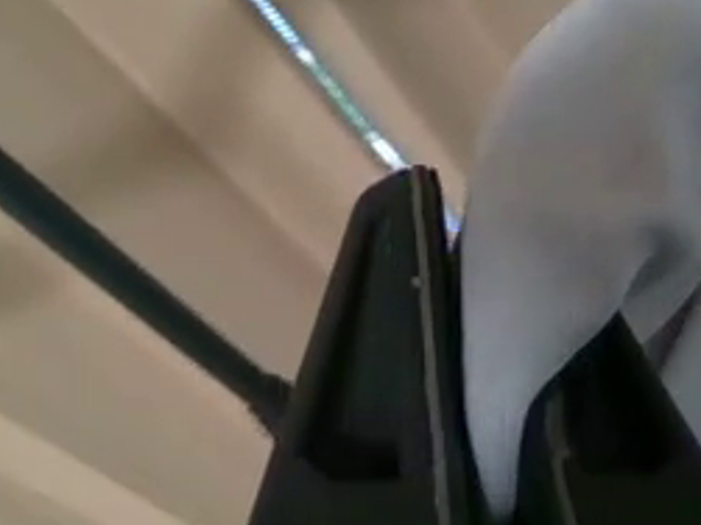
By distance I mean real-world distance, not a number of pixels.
| distance between point x=104, y=62 and point x=115, y=400 | 0.327 m. |
| estimated depth of point x=32, y=406 | 0.819 m. |
| point x=336, y=174 observed depth | 0.724 m. |
| point x=115, y=400 camera depth | 0.843 m. |
| point x=104, y=62 camera distance | 0.667 m. |
| point x=305, y=205 z distance from camera | 0.761 m. |
| distance camera to point x=146, y=171 | 0.709 m. |
| point x=252, y=252 z-depth | 0.784 m. |
